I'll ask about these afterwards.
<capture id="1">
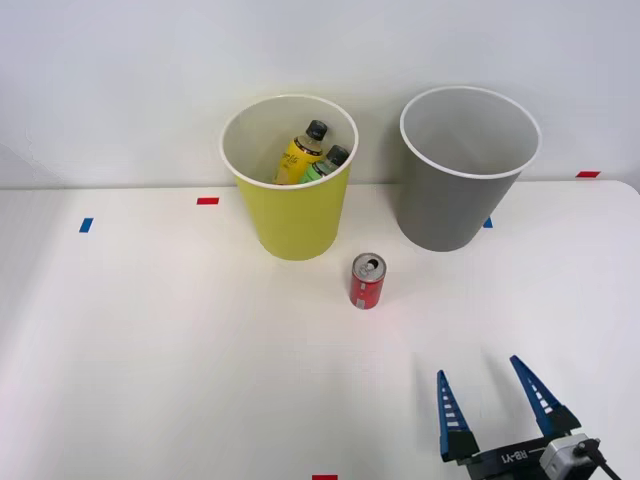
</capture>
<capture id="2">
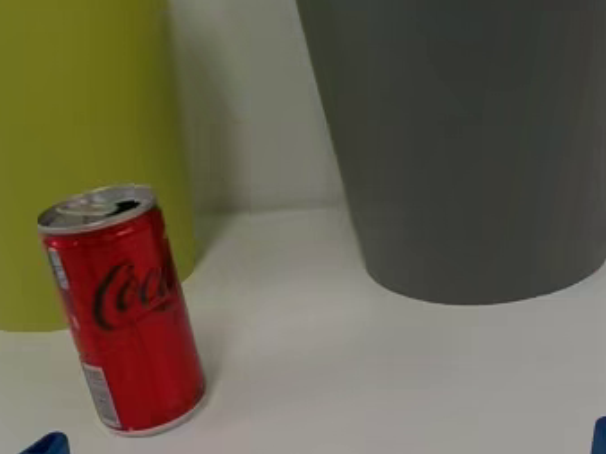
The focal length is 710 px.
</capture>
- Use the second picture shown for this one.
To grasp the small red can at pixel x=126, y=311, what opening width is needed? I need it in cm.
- About 4.8 centimetres.
